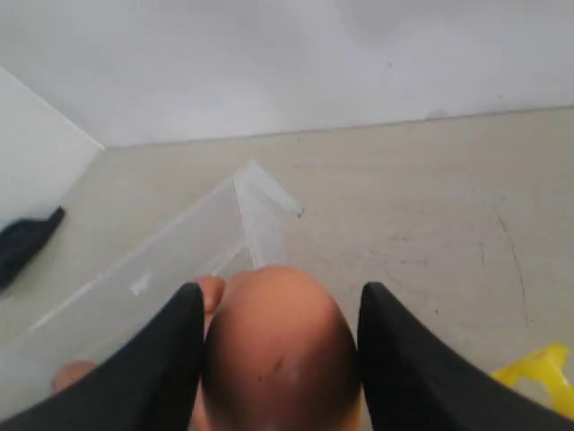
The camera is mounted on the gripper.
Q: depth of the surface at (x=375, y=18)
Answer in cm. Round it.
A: 33 cm
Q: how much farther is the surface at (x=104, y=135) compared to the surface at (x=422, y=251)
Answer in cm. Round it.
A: 62 cm
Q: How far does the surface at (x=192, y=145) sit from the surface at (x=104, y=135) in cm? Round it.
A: 32 cm
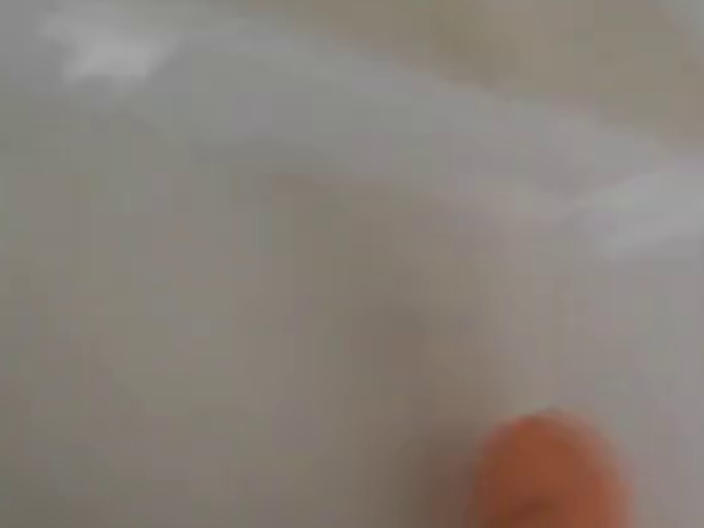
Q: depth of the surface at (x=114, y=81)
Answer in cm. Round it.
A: 33 cm
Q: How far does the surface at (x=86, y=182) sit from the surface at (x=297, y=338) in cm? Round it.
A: 7 cm
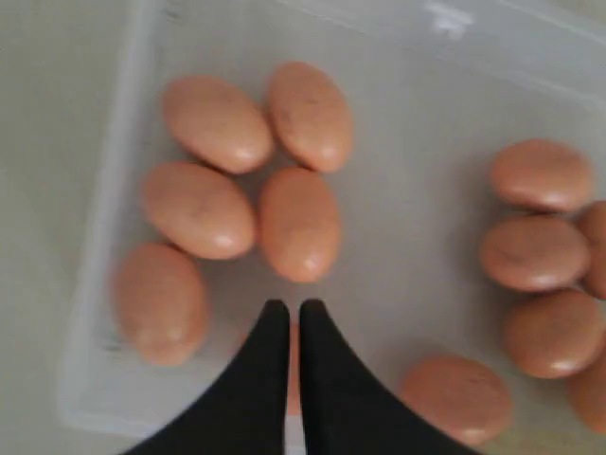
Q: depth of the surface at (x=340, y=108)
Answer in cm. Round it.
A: 23 cm
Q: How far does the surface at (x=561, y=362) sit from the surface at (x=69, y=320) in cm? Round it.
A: 26 cm
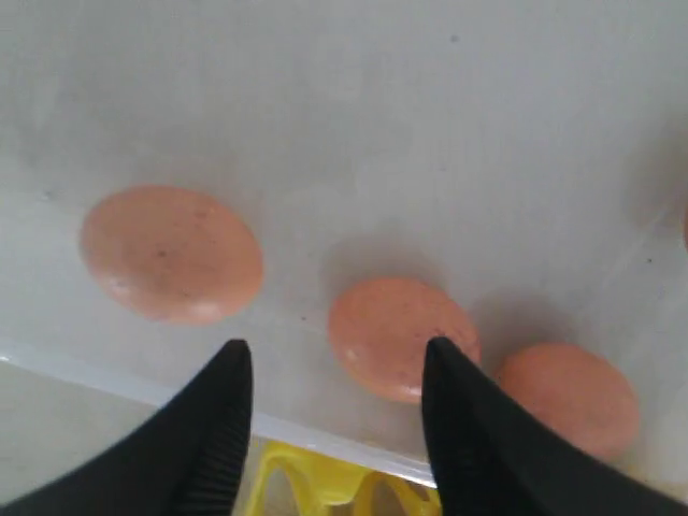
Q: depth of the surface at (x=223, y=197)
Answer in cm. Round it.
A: 19 cm
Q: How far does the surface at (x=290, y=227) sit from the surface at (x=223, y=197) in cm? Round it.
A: 3 cm
